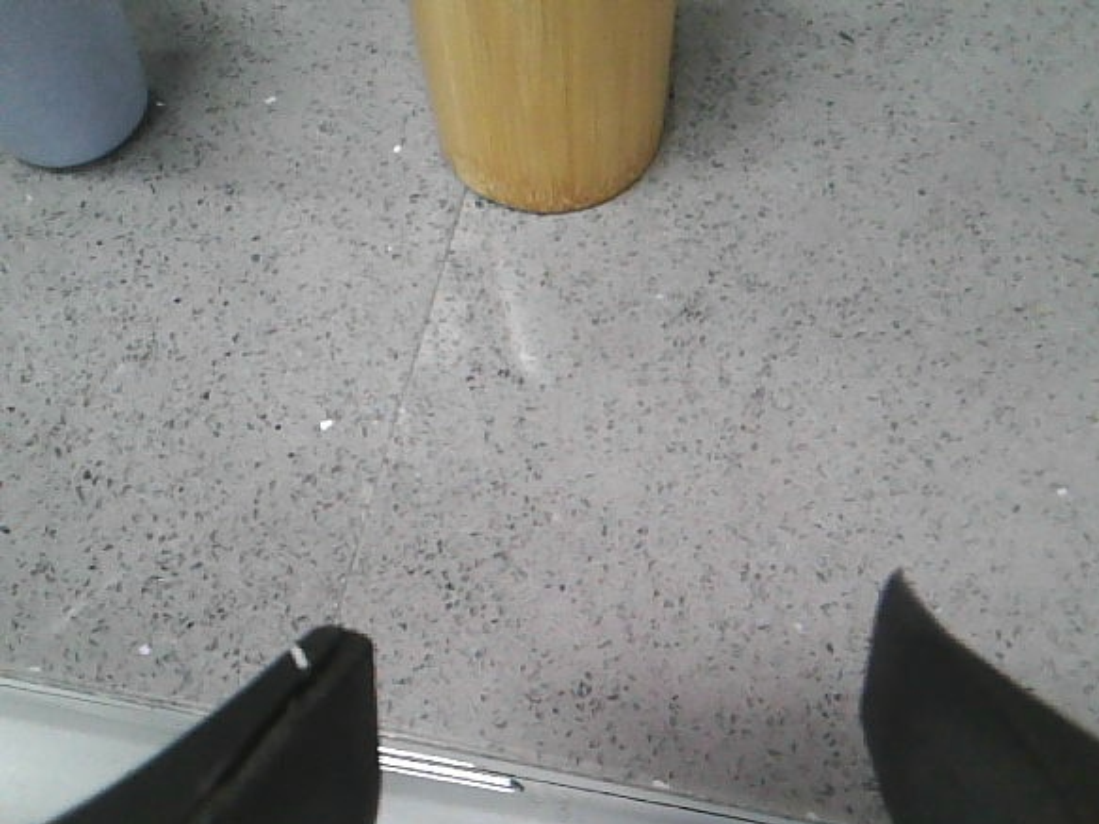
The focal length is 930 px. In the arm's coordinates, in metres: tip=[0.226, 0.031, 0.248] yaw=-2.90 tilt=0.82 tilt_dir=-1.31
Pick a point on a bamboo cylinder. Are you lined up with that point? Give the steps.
Bamboo cylinder: at (547, 89)
Where the gripper would land if it went straight down: (633, 792)
Error right in the image ~ -0.018 m
Error up in the image ~ 0.184 m
Image right, in the arm's axes = (cos(yaw), sin(yaw)) = (cos(-2.90), sin(-2.90)) = (-0.971, -0.239)
Image up, in the arm's axes = (-sin(yaw), cos(yaw)) = (0.239, -0.971)
Move = error right * image right + error up * image up = -0.018 * (-0.971, -0.239) + 0.184 * (0.239, -0.971) = (0.061, -0.174) m
Goal = tip + move = (0.226, 0.031) + (0.061, -0.174) = (0.287, -0.143) m
Length of the move = sqrt(0.061**2 + (-0.174)**2) = 0.184 m
Lined up (within 0.02 m)? 0.184 >= 0.02, so no
